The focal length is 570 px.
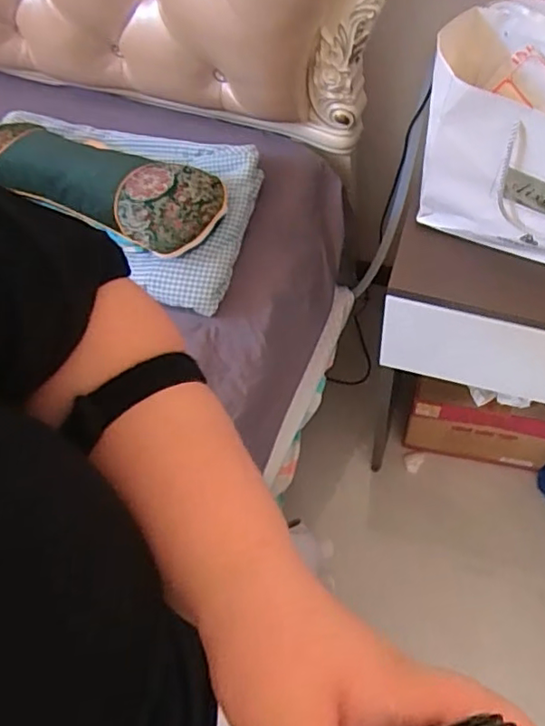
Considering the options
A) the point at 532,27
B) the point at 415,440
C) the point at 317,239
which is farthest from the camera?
the point at 415,440

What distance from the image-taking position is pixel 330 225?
0.961 m

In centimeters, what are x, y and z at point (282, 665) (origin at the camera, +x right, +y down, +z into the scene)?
(0.7, 10.2, 22.4)

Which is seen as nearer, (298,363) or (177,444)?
(177,444)

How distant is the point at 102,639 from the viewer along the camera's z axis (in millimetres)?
343

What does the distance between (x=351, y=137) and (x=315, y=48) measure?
178 millimetres

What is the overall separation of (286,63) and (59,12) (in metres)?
0.356

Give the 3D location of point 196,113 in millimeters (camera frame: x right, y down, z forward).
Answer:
(-131, -457, 1020)

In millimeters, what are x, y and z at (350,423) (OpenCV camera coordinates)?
(206, 135, 1436)

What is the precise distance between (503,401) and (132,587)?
0.852 metres

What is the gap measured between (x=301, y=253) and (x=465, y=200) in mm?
415

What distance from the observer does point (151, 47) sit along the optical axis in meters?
0.891

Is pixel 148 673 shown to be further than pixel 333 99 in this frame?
No

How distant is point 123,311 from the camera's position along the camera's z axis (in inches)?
12.78

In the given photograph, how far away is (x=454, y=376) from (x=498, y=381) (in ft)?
0.194

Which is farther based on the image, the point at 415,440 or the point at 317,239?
the point at 415,440

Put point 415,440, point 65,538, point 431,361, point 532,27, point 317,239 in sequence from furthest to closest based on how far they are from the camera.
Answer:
point 415,440 > point 317,239 > point 431,361 > point 532,27 > point 65,538

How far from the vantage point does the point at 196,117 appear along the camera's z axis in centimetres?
104.5

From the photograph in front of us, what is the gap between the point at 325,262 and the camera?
969mm

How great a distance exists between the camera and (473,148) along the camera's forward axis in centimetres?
51.4

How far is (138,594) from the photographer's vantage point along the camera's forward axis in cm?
34.7

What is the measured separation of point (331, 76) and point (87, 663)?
2.609 ft

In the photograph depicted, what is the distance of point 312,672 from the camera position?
8.67 inches
